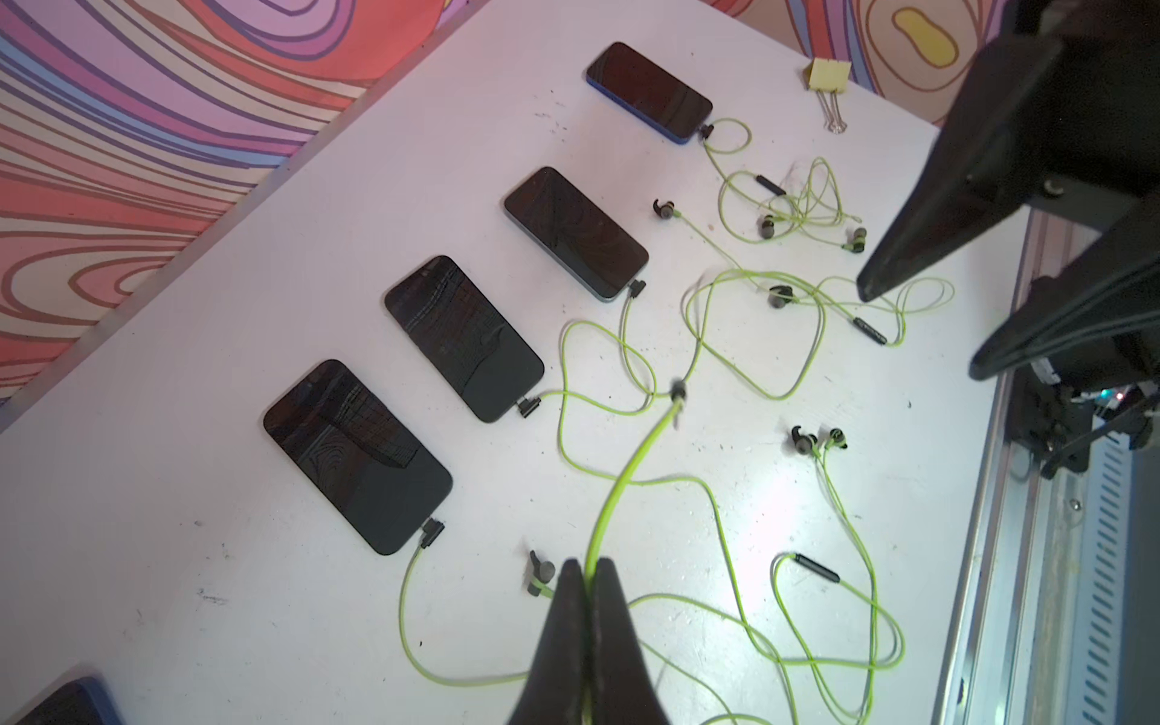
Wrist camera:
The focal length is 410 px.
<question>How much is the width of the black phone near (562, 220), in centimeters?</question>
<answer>About 6.9 cm across.</answer>
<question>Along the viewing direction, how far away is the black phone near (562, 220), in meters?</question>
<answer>Around 0.407 m.</answer>
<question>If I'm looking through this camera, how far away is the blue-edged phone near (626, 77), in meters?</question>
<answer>Around 0.483 m.</answer>
